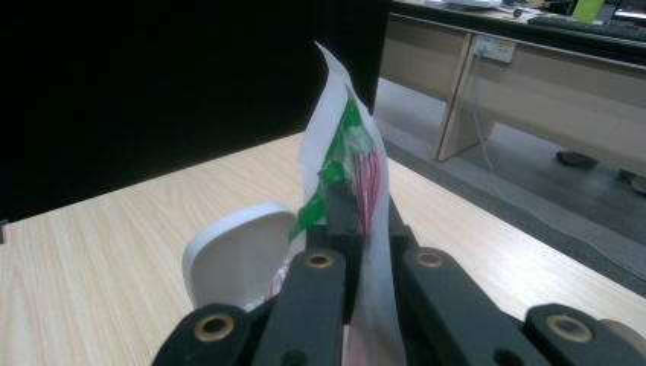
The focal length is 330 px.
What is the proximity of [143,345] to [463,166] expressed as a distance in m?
1.937

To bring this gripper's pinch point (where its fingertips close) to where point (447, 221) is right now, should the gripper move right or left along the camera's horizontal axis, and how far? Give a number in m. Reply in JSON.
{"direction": "right", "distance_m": 0.168}

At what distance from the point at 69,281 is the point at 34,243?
88 millimetres

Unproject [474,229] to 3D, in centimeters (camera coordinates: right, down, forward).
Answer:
(21.3, 6.3, 45.9)

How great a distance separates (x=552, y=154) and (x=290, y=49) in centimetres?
190.8

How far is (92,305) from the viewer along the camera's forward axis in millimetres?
323

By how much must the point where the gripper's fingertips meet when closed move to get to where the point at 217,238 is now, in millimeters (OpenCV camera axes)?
(-62, 19, 56)

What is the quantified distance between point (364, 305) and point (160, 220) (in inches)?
16.09

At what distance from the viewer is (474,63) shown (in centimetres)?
161.9

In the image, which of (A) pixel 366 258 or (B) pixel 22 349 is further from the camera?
(B) pixel 22 349

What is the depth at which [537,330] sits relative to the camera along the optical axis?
56 mm

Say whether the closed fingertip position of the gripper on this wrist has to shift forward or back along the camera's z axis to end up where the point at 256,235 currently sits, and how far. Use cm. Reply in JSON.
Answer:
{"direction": "forward", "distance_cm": 7.4}

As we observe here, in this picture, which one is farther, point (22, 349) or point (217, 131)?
point (217, 131)

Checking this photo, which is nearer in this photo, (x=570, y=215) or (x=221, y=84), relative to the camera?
(x=221, y=84)

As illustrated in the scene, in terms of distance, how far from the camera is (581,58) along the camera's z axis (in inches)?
51.49

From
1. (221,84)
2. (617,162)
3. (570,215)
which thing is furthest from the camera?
(570,215)

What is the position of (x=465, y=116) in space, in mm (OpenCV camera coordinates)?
(815, -384, 1868)

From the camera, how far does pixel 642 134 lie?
4.153 feet

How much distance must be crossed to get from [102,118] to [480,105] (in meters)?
1.628

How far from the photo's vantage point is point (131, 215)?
1.401 ft

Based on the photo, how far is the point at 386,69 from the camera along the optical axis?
6.564 ft

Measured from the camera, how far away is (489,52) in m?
1.529

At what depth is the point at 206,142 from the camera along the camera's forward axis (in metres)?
1.022

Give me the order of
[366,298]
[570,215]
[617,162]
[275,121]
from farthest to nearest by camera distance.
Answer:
1. [570,215]
2. [617,162]
3. [275,121]
4. [366,298]

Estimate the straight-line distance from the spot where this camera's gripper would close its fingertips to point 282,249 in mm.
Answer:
109

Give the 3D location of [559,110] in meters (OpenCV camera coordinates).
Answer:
(1.041, -0.323, 1.434)

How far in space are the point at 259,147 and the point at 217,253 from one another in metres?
0.430
